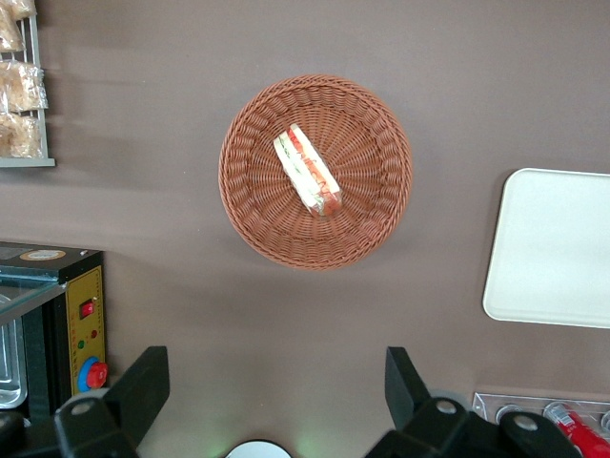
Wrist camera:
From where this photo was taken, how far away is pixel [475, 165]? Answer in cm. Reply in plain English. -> About 60.5 cm.
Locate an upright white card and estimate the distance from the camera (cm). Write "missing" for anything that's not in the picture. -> missing
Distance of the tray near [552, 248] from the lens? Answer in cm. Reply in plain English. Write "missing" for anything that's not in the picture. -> The camera is 62.9 cm from the tray near [552, 248].
